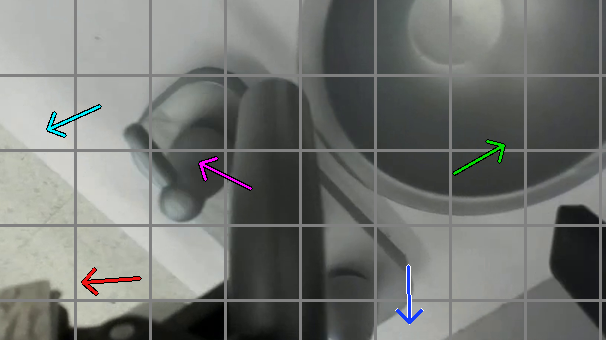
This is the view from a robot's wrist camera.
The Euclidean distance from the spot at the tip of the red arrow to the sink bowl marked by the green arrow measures 972 mm.
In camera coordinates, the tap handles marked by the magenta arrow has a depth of 222 mm.
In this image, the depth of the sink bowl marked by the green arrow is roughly 258 mm.
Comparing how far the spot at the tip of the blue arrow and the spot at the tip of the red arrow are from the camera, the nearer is the spot at the tip of the blue arrow.
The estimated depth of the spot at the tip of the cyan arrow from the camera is 269 mm.
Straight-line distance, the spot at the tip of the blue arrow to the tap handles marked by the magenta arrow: 161 mm.
